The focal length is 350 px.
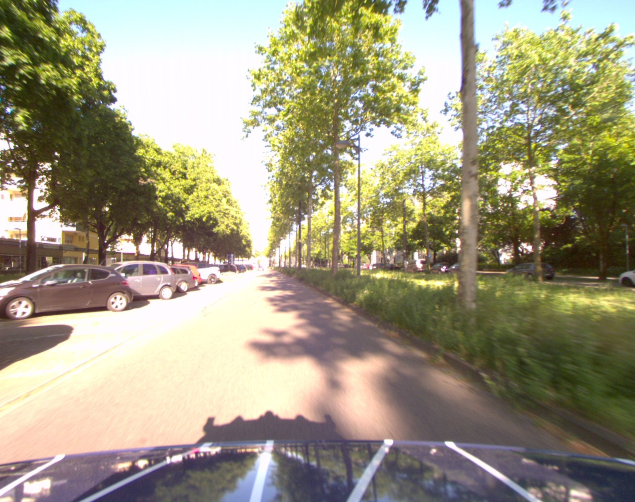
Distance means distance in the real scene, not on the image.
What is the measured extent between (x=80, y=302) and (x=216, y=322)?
401 cm

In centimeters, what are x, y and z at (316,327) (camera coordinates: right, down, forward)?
(-9, 193, 882)

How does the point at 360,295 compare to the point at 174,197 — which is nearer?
the point at 360,295

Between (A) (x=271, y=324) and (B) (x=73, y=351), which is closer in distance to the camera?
(B) (x=73, y=351)

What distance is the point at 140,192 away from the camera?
782 inches

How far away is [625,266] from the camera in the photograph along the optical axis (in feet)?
120

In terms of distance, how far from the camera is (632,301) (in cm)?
1356

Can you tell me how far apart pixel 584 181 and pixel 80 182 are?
3577 centimetres

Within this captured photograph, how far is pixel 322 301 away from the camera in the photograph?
565 inches

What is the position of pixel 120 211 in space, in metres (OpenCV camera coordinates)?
(-11.53, -2.28, 19.05)

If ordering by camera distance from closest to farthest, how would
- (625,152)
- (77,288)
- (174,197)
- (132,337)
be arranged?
(132,337) < (77,288) < (625,152) < (174,197)

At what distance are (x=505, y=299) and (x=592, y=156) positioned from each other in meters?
26.7

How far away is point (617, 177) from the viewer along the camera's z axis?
29320mm

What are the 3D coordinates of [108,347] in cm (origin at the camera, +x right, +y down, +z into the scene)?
(-427, 196, 653)

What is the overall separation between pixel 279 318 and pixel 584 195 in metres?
27.7

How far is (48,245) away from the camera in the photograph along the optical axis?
113 ft

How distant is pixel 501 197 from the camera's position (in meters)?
42.3

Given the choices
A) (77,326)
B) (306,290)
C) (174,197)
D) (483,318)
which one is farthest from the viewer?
(174,197)

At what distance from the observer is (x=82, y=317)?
9576mm

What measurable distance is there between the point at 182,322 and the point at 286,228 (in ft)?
195

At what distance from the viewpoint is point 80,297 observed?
9.18 metres

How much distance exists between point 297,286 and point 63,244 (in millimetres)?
32126
